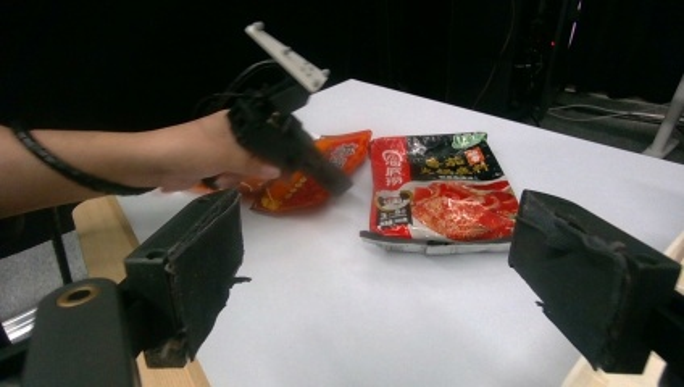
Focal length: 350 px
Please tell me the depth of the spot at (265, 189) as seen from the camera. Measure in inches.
About 16.4 in from the camera.
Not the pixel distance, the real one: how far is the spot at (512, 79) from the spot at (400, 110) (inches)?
Approximately 48.8 in.
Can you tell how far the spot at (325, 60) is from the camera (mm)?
It's 1520 mm away.
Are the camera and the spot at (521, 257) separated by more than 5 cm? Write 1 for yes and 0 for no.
1
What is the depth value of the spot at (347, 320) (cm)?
Around 27.8 cm.
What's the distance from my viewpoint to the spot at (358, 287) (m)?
About 0.302 m.
